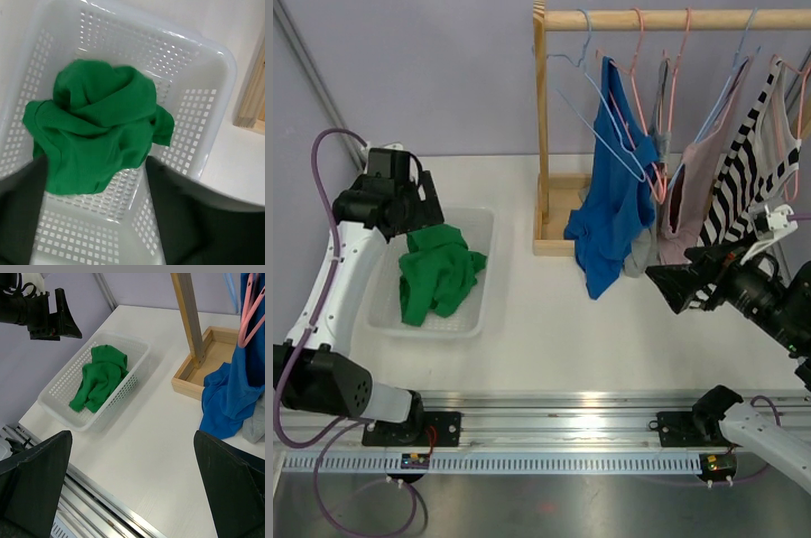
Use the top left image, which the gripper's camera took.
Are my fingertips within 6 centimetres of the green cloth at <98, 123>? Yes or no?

No.

